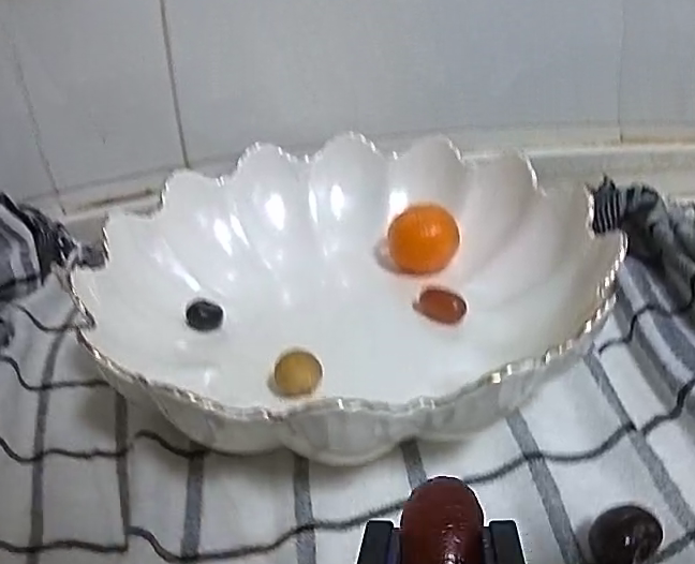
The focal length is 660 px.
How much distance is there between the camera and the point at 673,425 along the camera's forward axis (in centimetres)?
28.4

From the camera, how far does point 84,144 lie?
0.450 m

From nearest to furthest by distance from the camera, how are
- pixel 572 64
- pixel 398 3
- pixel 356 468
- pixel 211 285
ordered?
pixel 356 468 < pixel 211 285 < pixel 398 3 < pixel 572 64

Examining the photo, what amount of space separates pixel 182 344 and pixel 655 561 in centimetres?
26.0

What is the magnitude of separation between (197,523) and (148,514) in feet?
0.083

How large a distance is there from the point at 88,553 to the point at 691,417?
0.285 metres

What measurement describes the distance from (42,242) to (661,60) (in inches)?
19.17

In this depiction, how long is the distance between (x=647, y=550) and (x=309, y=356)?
0.179 meters

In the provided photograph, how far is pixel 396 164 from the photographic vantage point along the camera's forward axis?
452 millimetres

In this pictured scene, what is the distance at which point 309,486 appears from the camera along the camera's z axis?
0.909ft

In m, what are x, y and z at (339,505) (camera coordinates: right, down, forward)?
(-0.005, 0.094, 0.267)

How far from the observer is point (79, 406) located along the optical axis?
342 millimetres

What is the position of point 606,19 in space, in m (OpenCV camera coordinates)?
(0.188, -0.206, 0.447)

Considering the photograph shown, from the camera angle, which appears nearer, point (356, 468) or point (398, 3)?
point (356, 468)

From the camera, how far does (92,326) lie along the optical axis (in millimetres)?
296

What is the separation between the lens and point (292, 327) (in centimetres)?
37.3

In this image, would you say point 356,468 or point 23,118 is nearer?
point 356,468

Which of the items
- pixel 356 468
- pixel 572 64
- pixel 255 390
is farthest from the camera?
pixel 572 64

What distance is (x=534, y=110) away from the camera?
48.3 cm

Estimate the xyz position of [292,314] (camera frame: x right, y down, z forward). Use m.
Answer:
(-0.032, 0.019, 0.385)

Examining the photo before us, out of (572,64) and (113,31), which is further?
(572,64)

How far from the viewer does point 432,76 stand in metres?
0.461

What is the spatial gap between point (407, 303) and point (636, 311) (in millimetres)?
132
